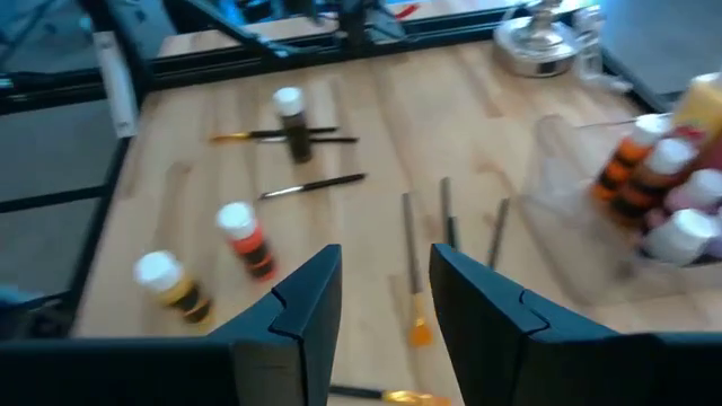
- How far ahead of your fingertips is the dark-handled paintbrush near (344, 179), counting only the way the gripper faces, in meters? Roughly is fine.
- About 0.34 meters.
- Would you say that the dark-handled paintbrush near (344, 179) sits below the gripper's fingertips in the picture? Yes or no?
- No.
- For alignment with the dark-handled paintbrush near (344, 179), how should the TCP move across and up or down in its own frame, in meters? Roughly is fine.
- Left by 0.03 meters; down by 0.08 meters.
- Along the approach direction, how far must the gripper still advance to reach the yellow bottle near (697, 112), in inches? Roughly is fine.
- About 9 inches.
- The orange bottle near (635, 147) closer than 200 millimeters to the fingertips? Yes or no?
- No.
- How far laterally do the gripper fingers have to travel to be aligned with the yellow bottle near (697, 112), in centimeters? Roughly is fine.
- Right by 29 centimeters.
